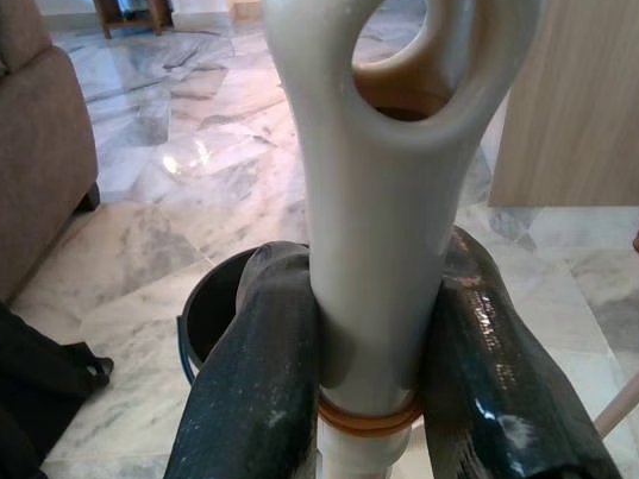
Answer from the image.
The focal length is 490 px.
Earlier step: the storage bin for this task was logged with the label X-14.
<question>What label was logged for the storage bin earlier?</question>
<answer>The storage bin was logged with the label X-14.</answer>
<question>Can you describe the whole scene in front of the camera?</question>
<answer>Two dark, shiny gripper fingers are around a pale, tube-shaped object with an oval opening near its top and an orange-brown ring lower down. Behind it is a glossy marble-look floor with a dark round container, part of a brown sofa or armchair on the left, and a light wood-coloured panel on the right. A black item lies at the lower left.</answer>
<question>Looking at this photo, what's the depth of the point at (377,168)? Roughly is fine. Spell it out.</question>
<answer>two inches</answer>
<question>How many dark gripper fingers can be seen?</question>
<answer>Two dark gripper fingers can be seen.</answer>
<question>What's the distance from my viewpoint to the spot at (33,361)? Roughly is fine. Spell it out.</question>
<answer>thirty-five inches</answer>
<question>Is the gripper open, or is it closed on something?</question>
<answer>It is closed on the pale tube-shaped object.</answer>
